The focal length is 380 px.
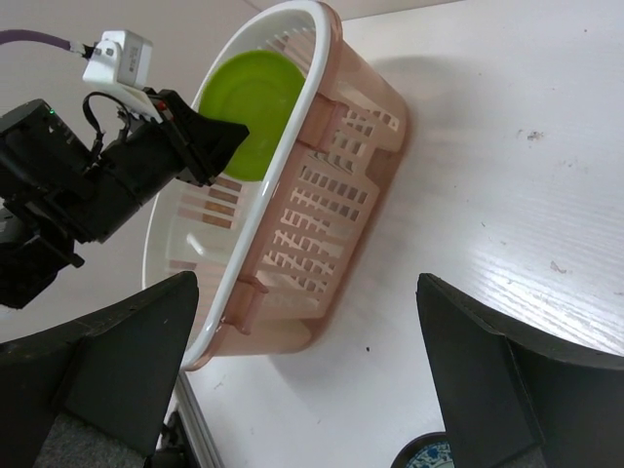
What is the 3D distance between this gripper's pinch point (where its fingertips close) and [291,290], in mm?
255

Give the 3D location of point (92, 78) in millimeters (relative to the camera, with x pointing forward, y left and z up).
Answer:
(313, 189, 126)

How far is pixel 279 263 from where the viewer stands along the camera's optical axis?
14.74 inches

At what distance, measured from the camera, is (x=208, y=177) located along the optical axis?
39.3 cm

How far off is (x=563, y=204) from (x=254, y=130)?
1.079 ft

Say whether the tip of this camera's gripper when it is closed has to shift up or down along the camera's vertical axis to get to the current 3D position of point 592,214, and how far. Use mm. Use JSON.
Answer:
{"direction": "up", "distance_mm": 32}

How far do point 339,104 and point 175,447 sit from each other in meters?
0.635

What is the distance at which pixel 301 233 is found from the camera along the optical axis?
0.381 metres

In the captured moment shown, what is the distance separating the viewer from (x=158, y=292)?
116 millimetres

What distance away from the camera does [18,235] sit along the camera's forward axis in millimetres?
302

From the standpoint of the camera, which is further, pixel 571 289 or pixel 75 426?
pixel 571 289

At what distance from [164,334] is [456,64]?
16.53 inches

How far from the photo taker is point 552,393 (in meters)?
0.062

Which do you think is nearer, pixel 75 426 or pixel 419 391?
pixel 75 426

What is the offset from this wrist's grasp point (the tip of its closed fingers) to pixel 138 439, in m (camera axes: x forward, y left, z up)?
(-0.047, 0.043, -0.037)

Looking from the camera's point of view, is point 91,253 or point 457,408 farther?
point 91,253

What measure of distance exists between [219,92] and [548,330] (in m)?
0.393

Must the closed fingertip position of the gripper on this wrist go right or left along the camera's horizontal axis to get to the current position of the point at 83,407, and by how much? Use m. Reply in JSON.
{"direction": "left", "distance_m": 0.043}

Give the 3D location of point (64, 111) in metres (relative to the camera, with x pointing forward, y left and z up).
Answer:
(0.630, 0.426, 0.199)

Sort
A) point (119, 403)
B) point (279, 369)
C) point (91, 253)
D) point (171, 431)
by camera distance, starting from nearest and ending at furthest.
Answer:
point (119, 403)
point (279, 369)
point (171, 431)
point (91, 253)

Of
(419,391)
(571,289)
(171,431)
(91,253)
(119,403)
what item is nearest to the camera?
(119,403)

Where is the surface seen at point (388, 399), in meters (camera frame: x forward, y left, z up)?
(0.377, -0.067, -0.166)

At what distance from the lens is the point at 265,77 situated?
0.442 metres

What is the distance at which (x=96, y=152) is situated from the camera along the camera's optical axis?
12.99 inches

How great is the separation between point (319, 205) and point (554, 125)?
21.8 cm

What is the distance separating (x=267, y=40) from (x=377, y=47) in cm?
15.6

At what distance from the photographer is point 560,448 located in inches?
2.50
